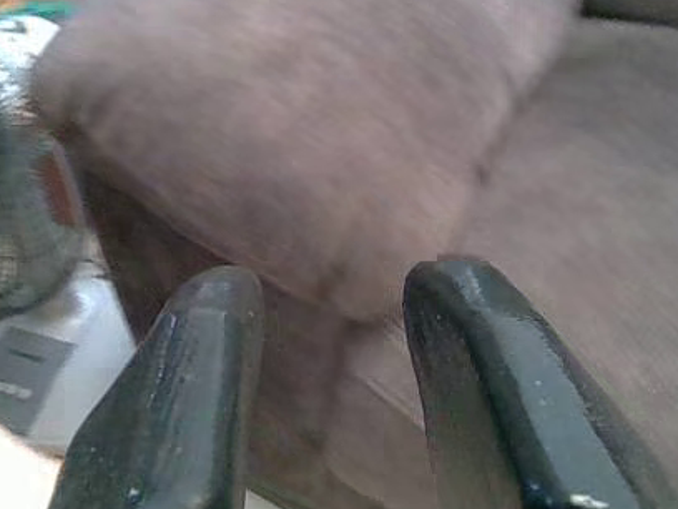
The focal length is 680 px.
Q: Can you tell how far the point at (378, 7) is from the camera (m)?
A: 0.412 metres
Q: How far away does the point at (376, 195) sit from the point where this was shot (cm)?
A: 35.9 centimetres
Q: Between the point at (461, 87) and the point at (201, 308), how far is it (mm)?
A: 388 millimetres
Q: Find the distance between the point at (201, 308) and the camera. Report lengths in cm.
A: 7.8 centimetres
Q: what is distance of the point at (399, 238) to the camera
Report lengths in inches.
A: 14.6 inches
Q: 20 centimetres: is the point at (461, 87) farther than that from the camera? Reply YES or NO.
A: YES
